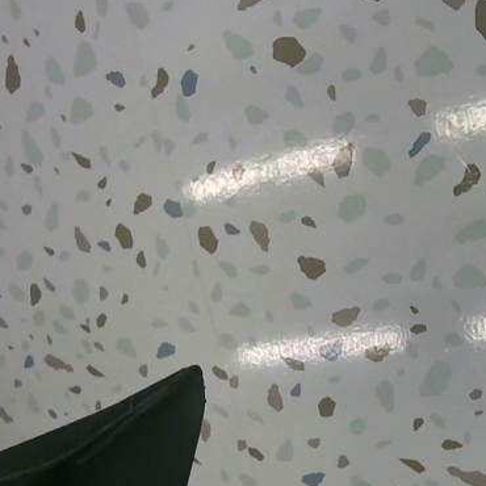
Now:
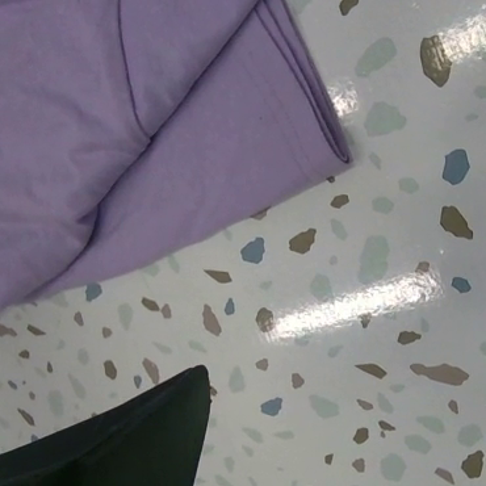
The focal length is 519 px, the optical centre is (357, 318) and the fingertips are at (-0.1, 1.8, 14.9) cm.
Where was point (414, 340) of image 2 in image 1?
[455, 448]
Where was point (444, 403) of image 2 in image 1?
out of view
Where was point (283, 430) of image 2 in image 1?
out of view
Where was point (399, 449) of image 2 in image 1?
out of view
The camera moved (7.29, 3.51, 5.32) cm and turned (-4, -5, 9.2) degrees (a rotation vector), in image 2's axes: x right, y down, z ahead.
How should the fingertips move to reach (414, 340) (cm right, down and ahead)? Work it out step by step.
In image 1: (455, 448)
Lens distortion: small
With the camera's turn undone = (455, 448) rotated by (4, 5, -9.2) degrees = (518, 392)
Disparity in x = 518 - 414 = 104 px
Pixels from centre = 518 - 357 = 161 px
Depth = (focal length × move right - pixels from centre × move ahead) / disparity = (519 × 7.29 - 161 × 5.32) / 104 = (3783.51 - 856.52) / 104 = 2926.99 / 104 = 28.1 cm
Right of the camera = (x - centre x) × depth / focal length = (414 - 357) × 28.1 / 519 = 3.1 cm
Down from the camera = (y - centre y) × depth / focal length = (340 - 318) × 28.1 / 519 = 1.2 cm
Offset = (right, down, depth) - fingertips = (3.1, 1.2, 28.1) - (-0.1, 1.8, 14.9) = (3.2, -0.6, 13.2) cm
If I closed now, would that point be between the fingertips? no
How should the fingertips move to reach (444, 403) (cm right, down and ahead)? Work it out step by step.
In image 1: out of view, so can't triangulate
Estimated depth ≈ 28.5 cm
Right of the camera = (x - centre x) × depth / focal length = (444 - 357) × 28.5 / 519 = 4.8 cm
Down from the camera = (y - centre y) × depth / focal length = (403 - 318) × 28.5 / 519 = 4.7 cm
Offset = (right, down, depth) - fingertips = (4.8, 4.7, 28.5) - (-0.1, 1.8, 14.9) = (4.9, 2.9, 13.6) cm
If I closed now, would that point be between the fingertips? no
